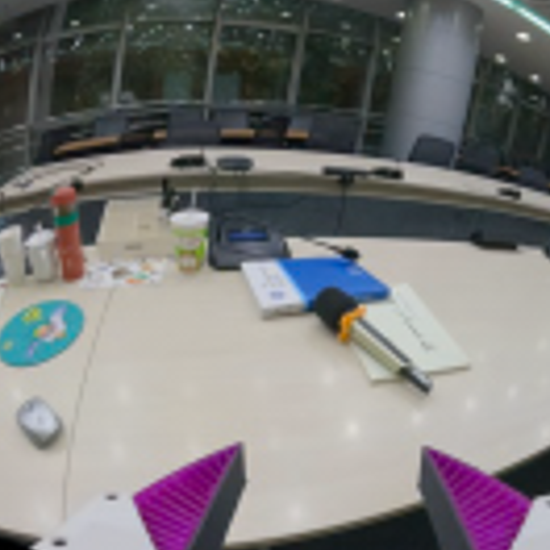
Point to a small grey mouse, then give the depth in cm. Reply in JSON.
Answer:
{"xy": [39, 422], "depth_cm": 39.7}

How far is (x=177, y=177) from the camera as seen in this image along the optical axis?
187.7 centimetres

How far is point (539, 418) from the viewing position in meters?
0.476

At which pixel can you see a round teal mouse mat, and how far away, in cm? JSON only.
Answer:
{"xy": [39, 335], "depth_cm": 60.8}

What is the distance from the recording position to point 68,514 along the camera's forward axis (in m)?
0.313

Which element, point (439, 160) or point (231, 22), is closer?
point (439, 160)

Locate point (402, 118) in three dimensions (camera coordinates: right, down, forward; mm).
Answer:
(1476, -1973, 4014)

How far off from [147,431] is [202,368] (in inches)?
5.88

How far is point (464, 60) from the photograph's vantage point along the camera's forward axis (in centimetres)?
341.2

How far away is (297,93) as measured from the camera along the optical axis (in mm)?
5380

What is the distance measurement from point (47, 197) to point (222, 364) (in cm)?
182.5

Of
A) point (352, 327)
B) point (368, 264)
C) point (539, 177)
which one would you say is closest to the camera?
point (352, 327)

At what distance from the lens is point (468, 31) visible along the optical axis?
10.584ft

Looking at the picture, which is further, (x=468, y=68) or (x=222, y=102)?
(x=222, y=102)

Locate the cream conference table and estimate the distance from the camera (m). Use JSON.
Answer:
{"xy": [243, 372], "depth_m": 0.574}

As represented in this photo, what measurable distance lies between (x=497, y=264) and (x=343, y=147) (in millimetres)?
2660

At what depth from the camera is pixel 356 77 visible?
17.819 feet

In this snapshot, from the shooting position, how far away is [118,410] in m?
0.480

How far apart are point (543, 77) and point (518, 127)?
1627 mm

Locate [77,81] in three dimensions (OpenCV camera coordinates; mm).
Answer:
(-3015, -2882, 4102)
